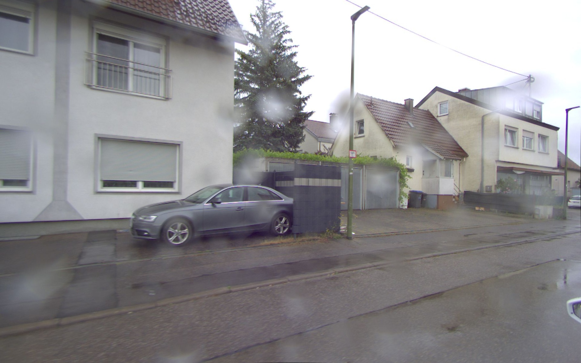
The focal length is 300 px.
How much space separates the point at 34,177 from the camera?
760cm

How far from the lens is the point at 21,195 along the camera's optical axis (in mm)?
7463

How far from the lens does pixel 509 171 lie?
74.3 feet

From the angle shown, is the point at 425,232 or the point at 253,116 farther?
the point at 253,116

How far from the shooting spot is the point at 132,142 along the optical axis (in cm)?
892

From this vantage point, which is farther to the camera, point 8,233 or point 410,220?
point 410,220

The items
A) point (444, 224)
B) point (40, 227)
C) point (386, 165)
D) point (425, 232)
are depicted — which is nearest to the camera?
point (40, 227)

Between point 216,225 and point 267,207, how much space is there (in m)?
1.45

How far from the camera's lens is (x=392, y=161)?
18038mm

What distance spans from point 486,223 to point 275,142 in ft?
50.3

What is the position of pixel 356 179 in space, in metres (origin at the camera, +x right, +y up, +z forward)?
(3.43, 0.24, 15.99)

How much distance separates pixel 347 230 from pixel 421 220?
18.3ft

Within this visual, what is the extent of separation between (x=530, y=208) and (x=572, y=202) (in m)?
27.2

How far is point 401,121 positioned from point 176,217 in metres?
17.7

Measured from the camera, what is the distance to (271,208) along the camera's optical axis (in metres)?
8.15

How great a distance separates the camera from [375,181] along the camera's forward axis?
1685 centimetres

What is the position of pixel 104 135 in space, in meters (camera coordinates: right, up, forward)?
(-5.40, 1.32, 8.53)

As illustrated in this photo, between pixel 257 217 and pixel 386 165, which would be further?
pixel 386 165

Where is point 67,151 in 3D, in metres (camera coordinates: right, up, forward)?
(-6.01, 0.83, 7.94)

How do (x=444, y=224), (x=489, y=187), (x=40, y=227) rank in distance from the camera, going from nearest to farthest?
(x=40, y=227)
(x=444, y=224)
(x=489, y=187)

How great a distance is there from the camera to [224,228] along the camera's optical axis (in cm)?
753

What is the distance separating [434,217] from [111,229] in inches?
495

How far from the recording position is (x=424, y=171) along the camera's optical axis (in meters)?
20.4
